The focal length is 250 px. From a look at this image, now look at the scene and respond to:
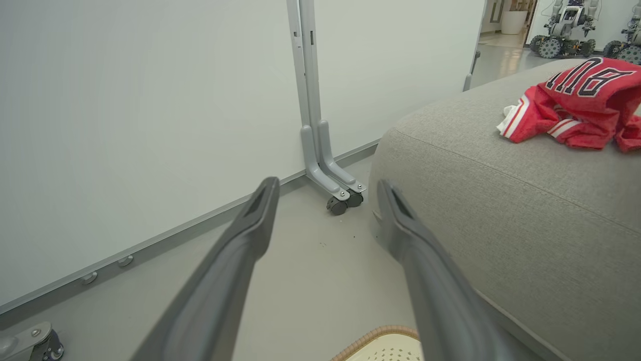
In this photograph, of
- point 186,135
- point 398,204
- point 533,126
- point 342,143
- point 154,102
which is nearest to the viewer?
point 398,204

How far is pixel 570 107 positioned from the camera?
1.116 feet

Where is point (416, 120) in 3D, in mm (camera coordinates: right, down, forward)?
(199, -110, 512)

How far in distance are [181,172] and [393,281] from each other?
1.910 ft

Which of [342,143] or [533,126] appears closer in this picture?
[533,126]

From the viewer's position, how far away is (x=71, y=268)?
534mm

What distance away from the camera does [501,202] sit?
0.353 metres

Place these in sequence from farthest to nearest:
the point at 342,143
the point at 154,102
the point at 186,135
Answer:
1. the point at 342,143
2. the point at 186,135
3. the point at 154,102

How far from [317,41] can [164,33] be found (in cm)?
38.5

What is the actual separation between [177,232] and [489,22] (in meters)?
5.447

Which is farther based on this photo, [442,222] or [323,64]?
[323,64]

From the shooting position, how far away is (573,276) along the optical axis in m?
0.294

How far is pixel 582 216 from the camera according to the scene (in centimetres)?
28.9

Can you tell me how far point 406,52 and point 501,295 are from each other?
33.35 inches

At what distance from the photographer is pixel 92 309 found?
0.546m

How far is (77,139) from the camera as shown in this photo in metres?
0.457

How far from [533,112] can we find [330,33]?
545 mm

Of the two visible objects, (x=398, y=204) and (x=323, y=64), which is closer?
(x=398, y=204)

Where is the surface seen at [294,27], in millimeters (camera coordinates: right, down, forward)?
(-71, -383, 643)

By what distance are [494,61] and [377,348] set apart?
11.251ft

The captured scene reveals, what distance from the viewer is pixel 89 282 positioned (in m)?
0.601

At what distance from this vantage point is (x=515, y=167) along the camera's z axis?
14.02 inches

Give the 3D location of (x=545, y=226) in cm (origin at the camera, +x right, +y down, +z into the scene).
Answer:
(29.5, 7.2, 31.4)
